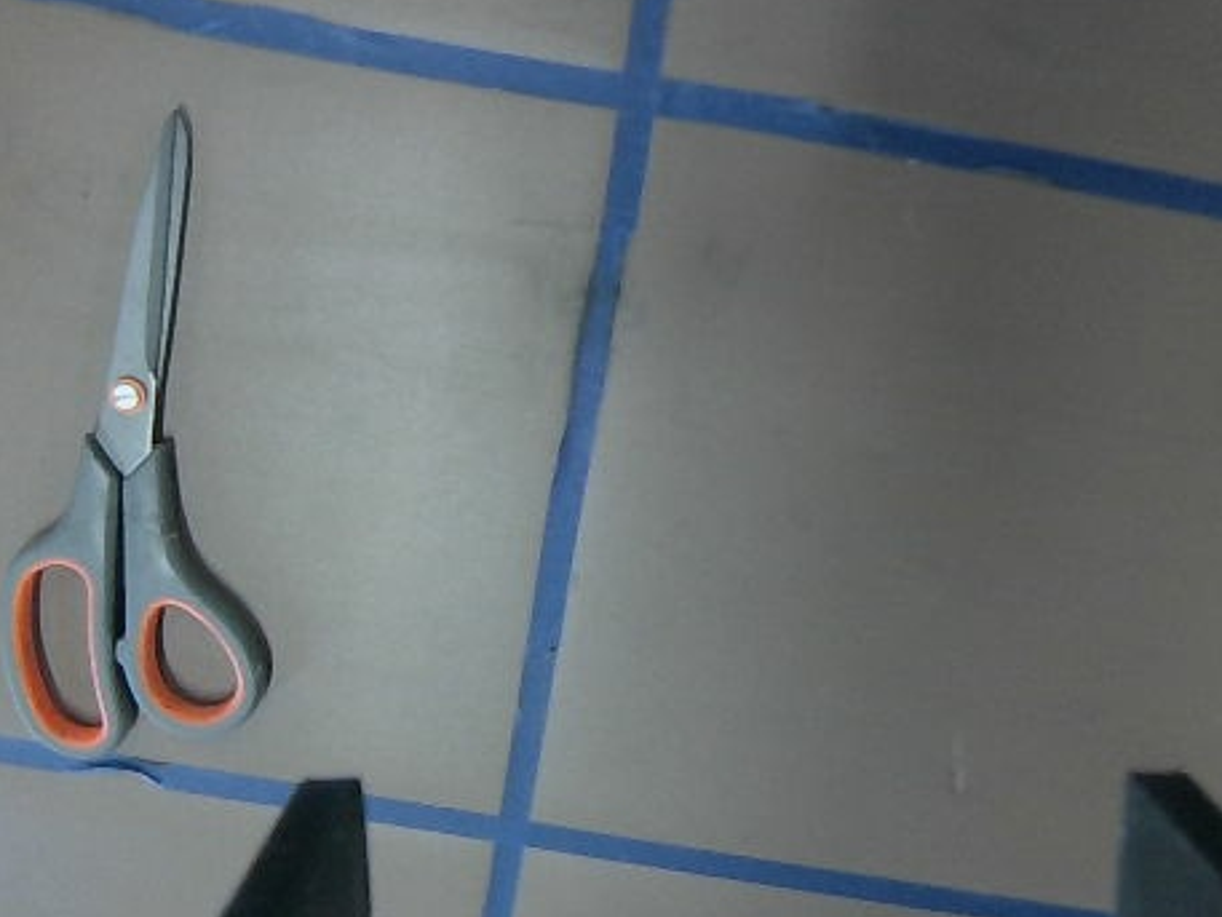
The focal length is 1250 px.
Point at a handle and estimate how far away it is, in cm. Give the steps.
Location: (164, 573)
Endpoints: (122, 504), (229, 728)
Size in pixels = sqrt((229 - 122)^2 + (728 - 504)^2) = 248 px
Actual size ≈ 8.8 cm
Distance from the camera = focal length * actual size / size in pixels = 1250 * 8.8 / 248 = 44.4 cm
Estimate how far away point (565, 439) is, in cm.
41.0
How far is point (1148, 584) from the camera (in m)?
0.424
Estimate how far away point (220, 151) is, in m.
0.380
